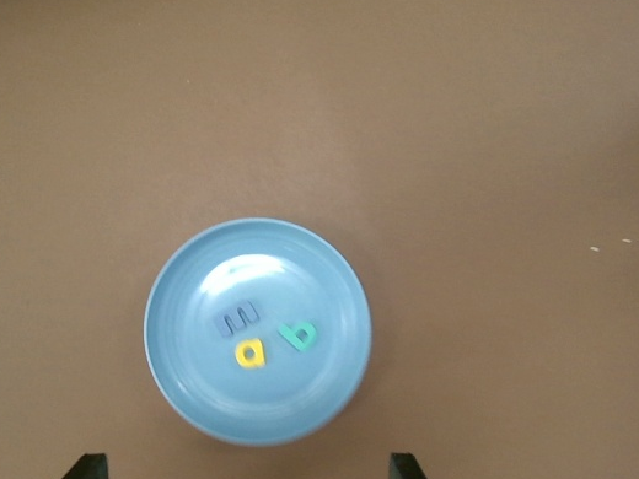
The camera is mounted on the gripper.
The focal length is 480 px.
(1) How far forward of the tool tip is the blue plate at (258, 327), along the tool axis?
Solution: 270 mm.
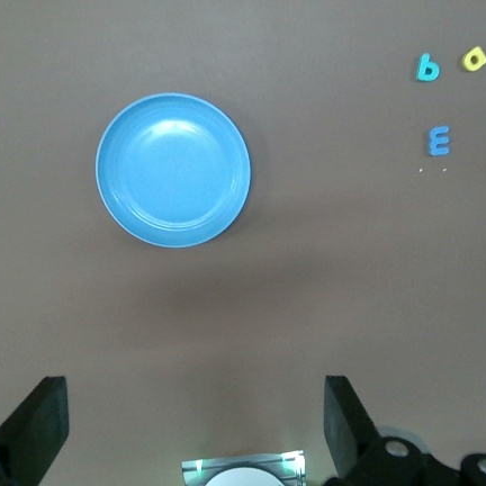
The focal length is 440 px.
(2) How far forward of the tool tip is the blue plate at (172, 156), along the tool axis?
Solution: 417 mm.
